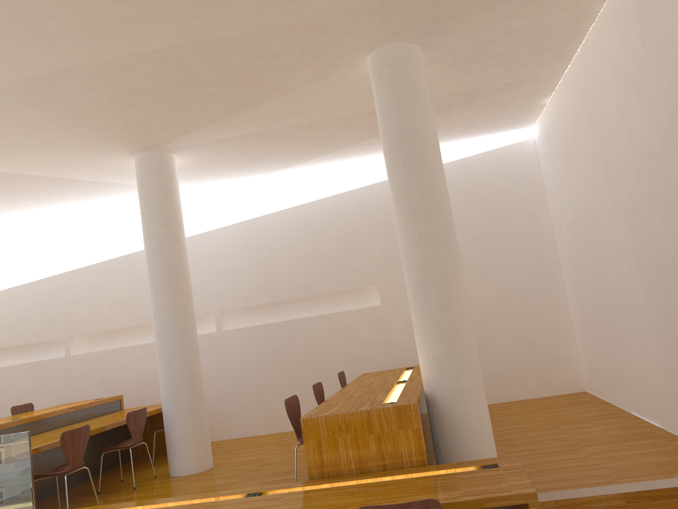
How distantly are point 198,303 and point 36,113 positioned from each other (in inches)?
137

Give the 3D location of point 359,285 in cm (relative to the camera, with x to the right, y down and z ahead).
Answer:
(27, 40, 748)

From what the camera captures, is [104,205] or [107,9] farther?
[104,205]

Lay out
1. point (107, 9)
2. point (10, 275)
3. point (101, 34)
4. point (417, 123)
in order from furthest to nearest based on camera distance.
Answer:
point (10, 275), point (417, 123), point (101, 34), point (107, 9)

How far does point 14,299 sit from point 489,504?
763 centimetres

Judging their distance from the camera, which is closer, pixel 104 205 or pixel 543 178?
pixel 543 178

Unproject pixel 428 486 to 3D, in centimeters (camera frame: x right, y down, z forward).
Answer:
(48, 124, 314)

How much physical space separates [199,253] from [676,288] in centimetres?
574

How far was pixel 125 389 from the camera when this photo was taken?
7.85 meters

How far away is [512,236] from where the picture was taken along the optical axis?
285 inches

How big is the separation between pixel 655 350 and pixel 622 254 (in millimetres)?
812

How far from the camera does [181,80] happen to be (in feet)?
15.1

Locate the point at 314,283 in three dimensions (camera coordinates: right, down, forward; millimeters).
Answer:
(-320, 380, 7578)

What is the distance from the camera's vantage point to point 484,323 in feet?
23.5

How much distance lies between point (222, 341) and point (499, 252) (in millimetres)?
3727

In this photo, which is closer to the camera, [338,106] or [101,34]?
[101,34]

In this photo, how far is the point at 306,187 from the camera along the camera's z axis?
25.8 ft

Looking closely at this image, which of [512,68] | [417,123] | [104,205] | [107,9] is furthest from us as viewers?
[104,205]

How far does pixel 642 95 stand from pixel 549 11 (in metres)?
0.92

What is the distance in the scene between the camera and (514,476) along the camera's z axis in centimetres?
306

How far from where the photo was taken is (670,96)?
3454 mm

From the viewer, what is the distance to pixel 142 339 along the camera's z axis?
8119 mm

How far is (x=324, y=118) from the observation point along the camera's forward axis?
584 cm
